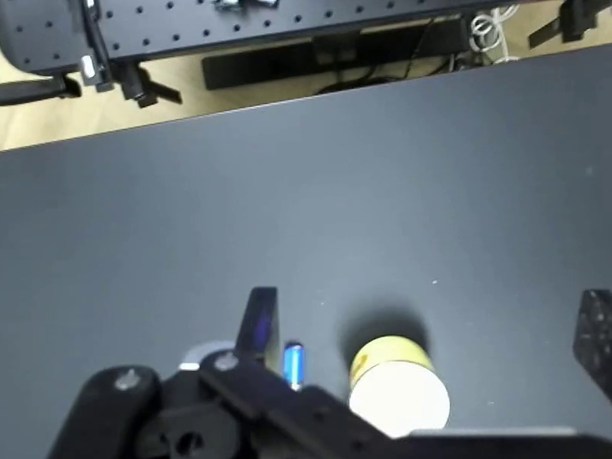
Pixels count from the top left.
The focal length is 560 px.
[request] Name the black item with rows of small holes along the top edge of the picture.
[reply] perforated board
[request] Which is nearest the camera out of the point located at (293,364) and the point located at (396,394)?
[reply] point located at (396,394)
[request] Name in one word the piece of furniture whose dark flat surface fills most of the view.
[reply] table
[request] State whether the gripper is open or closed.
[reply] open
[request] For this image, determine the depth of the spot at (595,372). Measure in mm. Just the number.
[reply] 146
